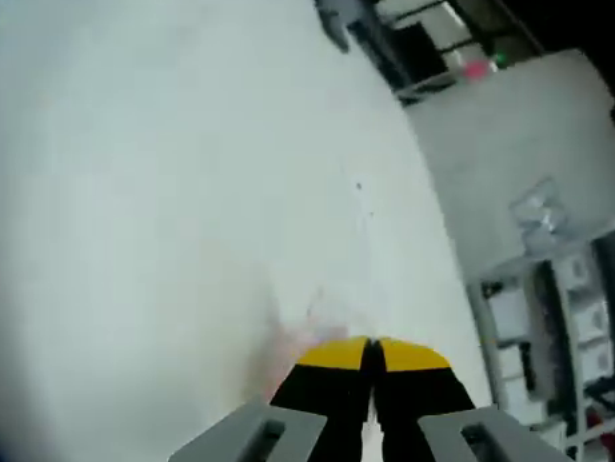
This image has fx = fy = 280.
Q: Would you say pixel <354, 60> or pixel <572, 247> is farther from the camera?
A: pixel <572, 247>
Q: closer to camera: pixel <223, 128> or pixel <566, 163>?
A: pixel <223, 128>
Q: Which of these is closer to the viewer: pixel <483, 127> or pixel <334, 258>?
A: pixel <334, 258>
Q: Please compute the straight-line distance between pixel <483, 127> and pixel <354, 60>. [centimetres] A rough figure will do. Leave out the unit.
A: 221
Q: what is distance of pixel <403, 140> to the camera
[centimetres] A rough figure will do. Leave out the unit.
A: 64
